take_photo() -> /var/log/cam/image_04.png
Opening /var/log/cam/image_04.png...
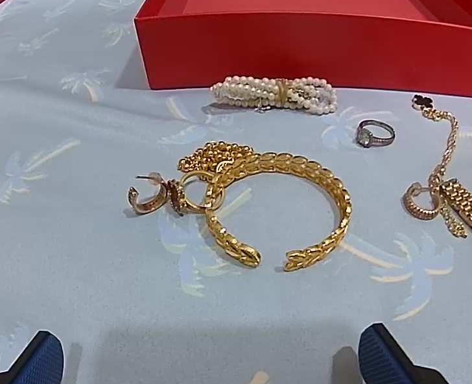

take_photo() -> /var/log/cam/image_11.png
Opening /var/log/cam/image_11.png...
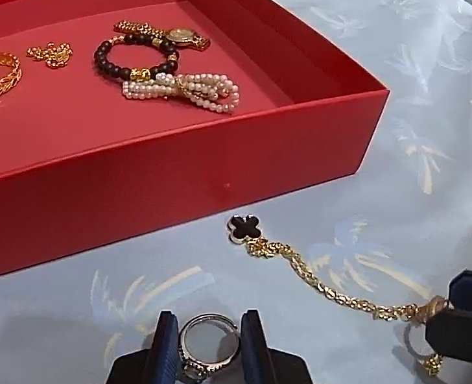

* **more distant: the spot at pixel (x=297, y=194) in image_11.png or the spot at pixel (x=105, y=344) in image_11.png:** The spot at pixel (x=297, y=194) in image_11.png
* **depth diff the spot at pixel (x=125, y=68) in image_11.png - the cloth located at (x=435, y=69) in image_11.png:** -7 cm
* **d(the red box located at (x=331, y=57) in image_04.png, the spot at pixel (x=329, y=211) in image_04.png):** 10 cm
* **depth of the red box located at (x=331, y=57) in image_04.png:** 22 cm
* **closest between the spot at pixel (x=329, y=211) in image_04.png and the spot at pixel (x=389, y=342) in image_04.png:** The spot at pixel (x=389, y=342) in image_04.png
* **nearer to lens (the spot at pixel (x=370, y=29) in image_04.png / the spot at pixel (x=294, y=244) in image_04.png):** The spot at pixel (x=294, y=244) in image_04.png
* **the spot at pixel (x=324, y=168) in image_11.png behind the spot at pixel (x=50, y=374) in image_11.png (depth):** 7 cm
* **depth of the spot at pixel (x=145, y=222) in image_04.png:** 16 cm
